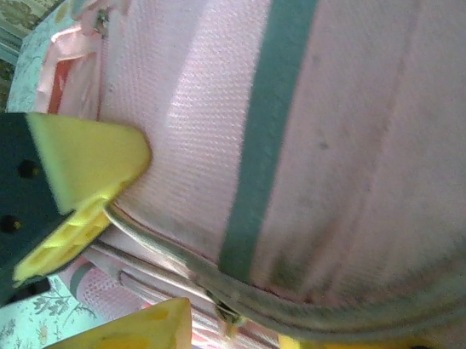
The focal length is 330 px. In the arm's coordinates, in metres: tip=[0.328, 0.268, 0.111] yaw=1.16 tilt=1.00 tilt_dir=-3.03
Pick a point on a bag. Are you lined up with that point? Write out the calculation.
Bag: at (316, 198)
Spot straight below the gripper: (235, 314)
Error right in the image: about 0.030 m
Error up in the image: about 0.025 m
Image right, in the arm's axes = (cos(yaw), sin(yaw)) = (cos(1.16), sin(1.16)) = (0.399, 0.917)
Image up, in the arm's axes = (-sin(yaw), cos(yaw)) = (-0.917, 0.399)
Move = error right * image right + error up * image up = 0.030 * (0.399, 0.917) + 0.025 * (-0.917, 0.399) = (-0.011, 0.037) m
Goal = tip + move = (0.328, 0.268) + (-0.011, 0.037) = (0.317, 0.305) m
Length of the move = sqrt((-0.011)^2 + 0.037^2) = 0.039 m
Lined up (within 0.02 m)? 0.039 >= 0.02, so no
